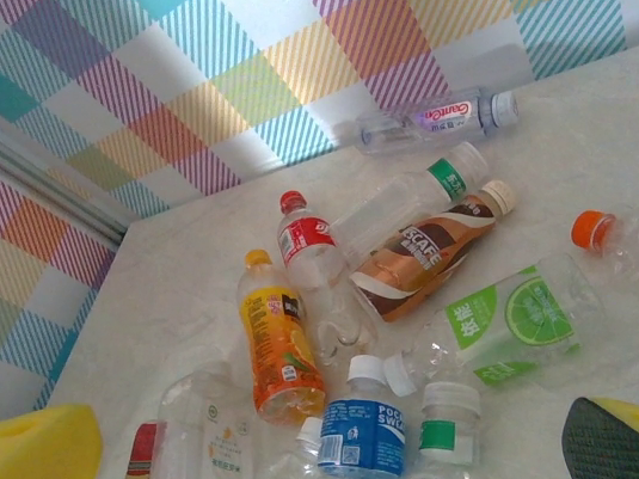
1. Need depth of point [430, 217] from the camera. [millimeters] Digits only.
424
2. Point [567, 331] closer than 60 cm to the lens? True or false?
true
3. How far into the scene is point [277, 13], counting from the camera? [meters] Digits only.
0.511
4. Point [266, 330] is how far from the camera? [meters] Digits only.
0.445
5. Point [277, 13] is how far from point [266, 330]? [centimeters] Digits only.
33.7
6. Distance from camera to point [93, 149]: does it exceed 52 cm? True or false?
true
